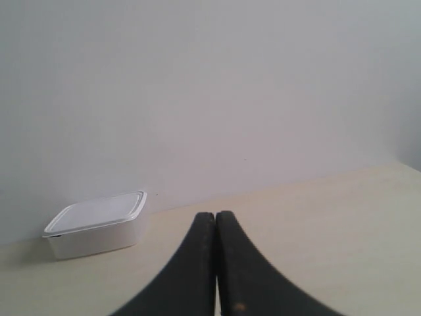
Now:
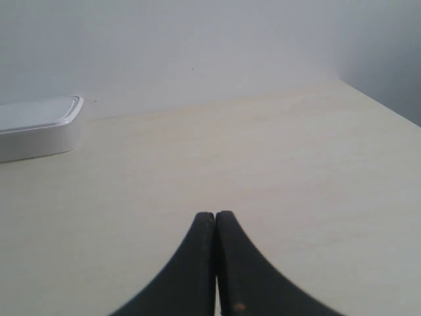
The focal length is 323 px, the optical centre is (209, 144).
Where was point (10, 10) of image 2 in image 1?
[90, 124]
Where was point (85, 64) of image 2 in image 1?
[148, 162]
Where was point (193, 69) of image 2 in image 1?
[244, 160]
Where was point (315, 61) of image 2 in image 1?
[365, 145]
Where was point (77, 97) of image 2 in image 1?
[142, 192]
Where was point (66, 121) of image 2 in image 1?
[132, 216]
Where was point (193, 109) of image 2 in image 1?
[246, 198]
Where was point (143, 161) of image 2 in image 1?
hidden
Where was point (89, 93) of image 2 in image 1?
[151, 188]
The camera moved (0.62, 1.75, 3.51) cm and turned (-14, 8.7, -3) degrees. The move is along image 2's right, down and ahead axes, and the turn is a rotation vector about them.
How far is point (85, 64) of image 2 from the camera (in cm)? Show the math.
In image 1: (148, 162)
Lens distortion: small
Corrected for the turn = (148, 162) rotated by (14, -8.7, 3) degrees = (95, 76)
Disparity in y = 76 - 64 = 12 px
Pixels from centre = 76 - 144 = -68 px
Depth = (focal length * move down - pixels from centre * move ahead) / disparity = (323 * 1.75 - (-68) * 3.51) / 12 = (565.25 - (-238.68)) / 12 = 803.93 / 12 = 67.0 cm
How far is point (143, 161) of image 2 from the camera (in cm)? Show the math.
In image 1: hidden, so can't triangulate
Estimated depth: about 54.5 cm
